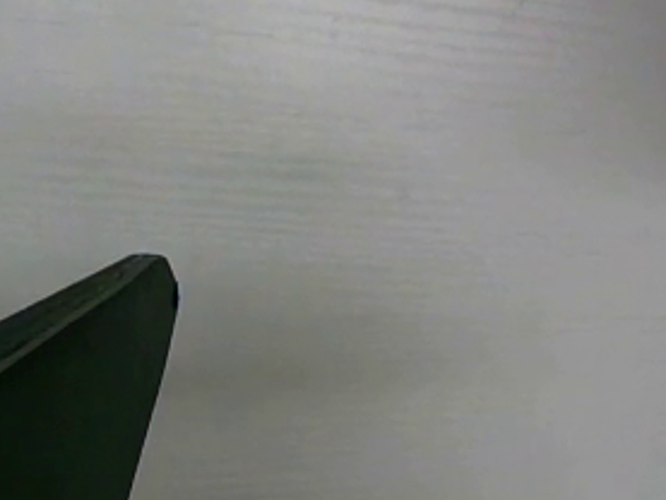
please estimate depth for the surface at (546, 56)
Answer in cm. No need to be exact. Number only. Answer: 28
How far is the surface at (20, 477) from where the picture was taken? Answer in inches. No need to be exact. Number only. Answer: 4
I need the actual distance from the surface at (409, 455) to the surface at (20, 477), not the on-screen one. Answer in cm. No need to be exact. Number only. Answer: 21
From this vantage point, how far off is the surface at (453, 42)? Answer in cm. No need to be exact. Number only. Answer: 28
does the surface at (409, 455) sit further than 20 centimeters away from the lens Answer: yes
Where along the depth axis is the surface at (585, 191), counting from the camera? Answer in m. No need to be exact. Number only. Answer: 0.29
